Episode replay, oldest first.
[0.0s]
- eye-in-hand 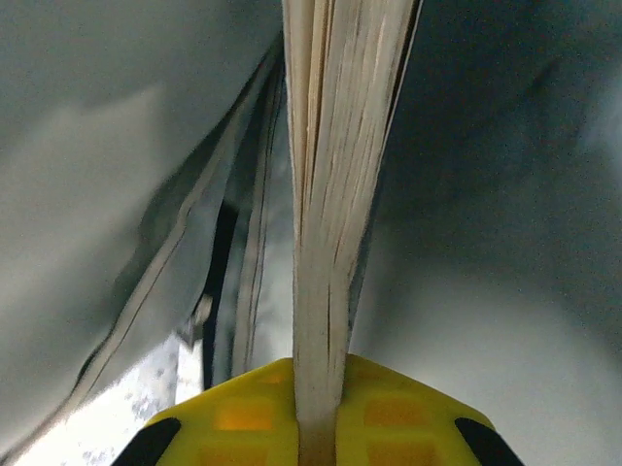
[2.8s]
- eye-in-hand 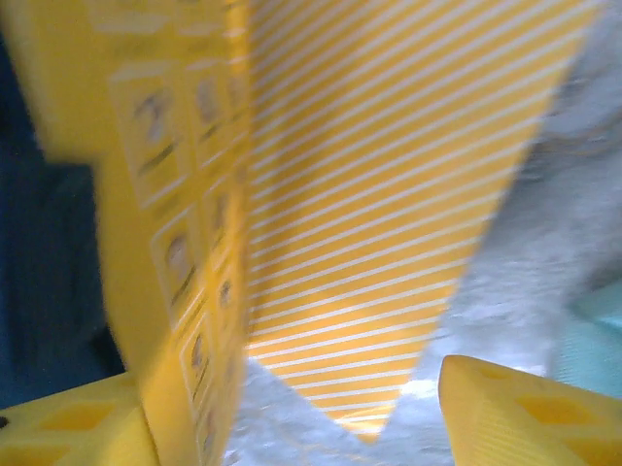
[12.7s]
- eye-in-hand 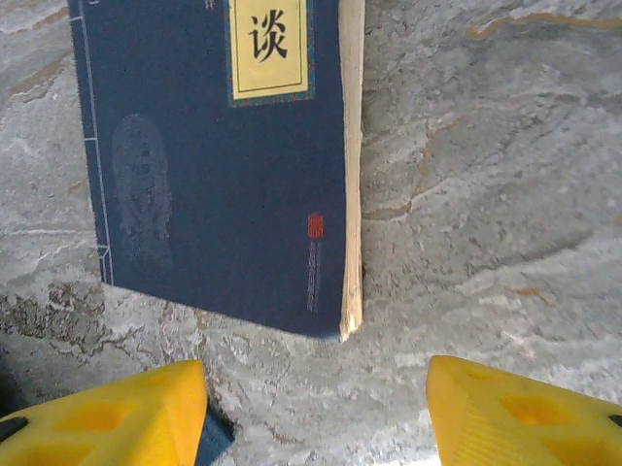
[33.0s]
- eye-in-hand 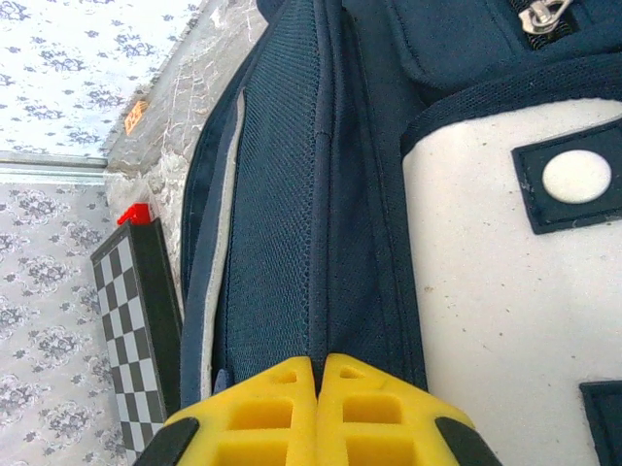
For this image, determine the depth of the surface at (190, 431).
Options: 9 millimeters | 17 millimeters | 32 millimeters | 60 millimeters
60 millimeters
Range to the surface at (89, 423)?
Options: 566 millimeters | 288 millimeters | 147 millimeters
566 millimeters
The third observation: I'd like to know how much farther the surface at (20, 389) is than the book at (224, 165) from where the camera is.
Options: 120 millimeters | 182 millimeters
120 millimeters
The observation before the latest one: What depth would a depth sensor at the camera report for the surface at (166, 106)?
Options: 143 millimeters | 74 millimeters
143 millimeters
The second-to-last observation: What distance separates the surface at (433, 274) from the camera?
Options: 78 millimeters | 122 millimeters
122 millimeters
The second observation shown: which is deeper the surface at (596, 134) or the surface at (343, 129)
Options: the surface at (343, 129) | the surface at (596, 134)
the surface at (343, 129)
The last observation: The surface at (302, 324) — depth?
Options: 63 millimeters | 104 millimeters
104 millimeters
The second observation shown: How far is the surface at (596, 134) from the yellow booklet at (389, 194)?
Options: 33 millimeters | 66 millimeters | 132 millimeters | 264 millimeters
66 millimeters
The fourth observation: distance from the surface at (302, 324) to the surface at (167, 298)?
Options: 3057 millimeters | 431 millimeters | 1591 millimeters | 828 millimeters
431 millimeters
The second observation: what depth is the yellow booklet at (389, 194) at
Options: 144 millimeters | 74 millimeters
144 millimeters
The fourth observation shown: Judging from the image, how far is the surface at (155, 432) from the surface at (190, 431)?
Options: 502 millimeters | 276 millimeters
502 millimeters
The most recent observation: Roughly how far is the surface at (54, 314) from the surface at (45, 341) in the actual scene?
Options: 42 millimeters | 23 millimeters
42 millimeters
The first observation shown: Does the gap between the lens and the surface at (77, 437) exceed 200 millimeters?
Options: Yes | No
Yes
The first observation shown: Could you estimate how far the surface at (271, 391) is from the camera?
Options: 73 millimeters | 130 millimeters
73 millimeters
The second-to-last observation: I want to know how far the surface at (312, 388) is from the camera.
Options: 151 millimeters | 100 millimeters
151 millimeters
